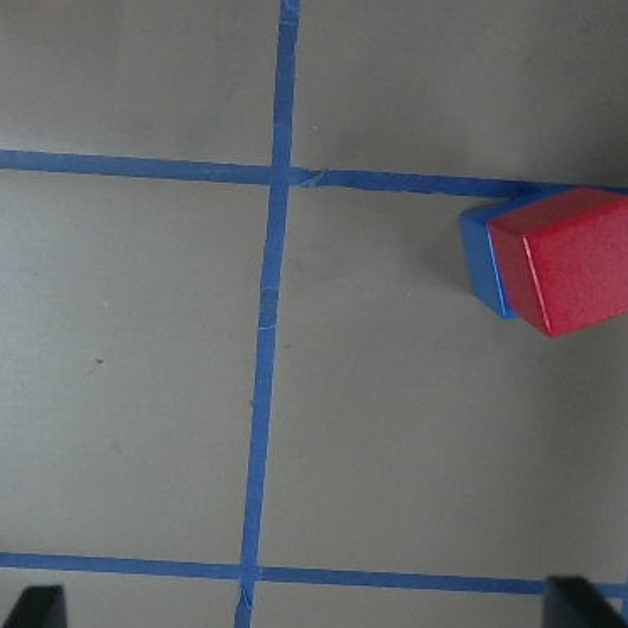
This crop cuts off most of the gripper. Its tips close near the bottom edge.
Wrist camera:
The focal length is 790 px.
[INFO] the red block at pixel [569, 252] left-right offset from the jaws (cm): 12.7 to the right
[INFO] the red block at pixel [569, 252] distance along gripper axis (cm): 18.3
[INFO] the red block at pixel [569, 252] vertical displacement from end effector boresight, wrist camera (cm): 6.5 up
